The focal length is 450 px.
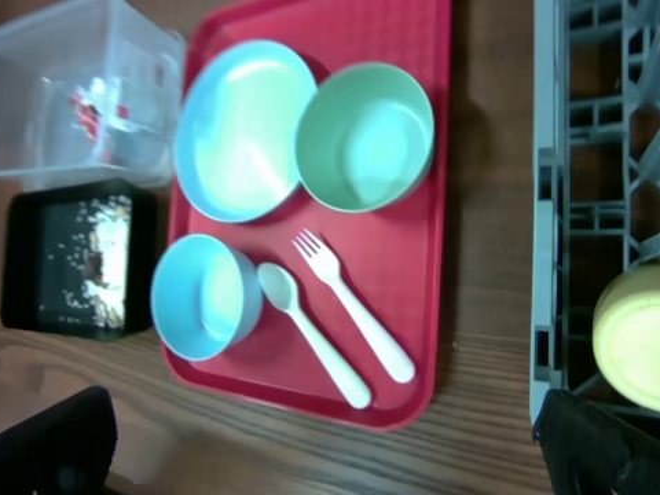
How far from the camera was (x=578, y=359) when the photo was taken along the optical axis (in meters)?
0.301

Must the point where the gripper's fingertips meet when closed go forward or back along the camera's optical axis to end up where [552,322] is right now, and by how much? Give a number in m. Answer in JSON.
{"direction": "forward", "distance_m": 0.143}

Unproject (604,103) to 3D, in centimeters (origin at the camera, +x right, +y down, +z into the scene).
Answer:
(18.4, -9.7, 29.8)

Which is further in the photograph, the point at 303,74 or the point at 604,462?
the point at 303,74

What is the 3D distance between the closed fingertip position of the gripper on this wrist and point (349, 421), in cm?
29.6

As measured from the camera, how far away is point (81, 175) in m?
0.498

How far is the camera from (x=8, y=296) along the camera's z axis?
0.605 metres

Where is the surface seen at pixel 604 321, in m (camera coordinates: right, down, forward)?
(0.133, 0.036, 0.216)

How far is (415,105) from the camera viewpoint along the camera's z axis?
35.8 cm

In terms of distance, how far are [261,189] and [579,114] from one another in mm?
282

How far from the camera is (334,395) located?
0.393m

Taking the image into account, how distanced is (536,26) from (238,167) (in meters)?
0.309

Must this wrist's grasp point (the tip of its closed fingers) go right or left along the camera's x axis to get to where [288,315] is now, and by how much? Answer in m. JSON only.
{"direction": "left", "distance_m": 0.039}

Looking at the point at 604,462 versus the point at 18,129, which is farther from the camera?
the point at 18,129

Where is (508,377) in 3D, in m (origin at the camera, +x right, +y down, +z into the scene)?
(0.132, 0.096, 0.331)

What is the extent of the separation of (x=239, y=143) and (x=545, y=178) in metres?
0.316

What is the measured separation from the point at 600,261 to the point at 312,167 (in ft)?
0.754

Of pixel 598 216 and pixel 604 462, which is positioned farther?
pixel 598 216

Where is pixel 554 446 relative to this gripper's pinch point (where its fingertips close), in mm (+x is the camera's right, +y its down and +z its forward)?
(46, 5, -5)

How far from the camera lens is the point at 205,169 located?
0.488 metres

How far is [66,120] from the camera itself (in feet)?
2.065

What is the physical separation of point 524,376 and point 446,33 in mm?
273

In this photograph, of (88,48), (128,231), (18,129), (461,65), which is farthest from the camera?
(18,129)

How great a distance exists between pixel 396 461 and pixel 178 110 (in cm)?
42.9

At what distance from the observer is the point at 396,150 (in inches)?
15.08

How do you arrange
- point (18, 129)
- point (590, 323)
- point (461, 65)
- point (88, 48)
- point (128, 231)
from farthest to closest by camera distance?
point (18, 129) → point (88, 48) → point (128, 231) → point (461, 65) → point (590, 323)

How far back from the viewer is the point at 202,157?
491 millimetres
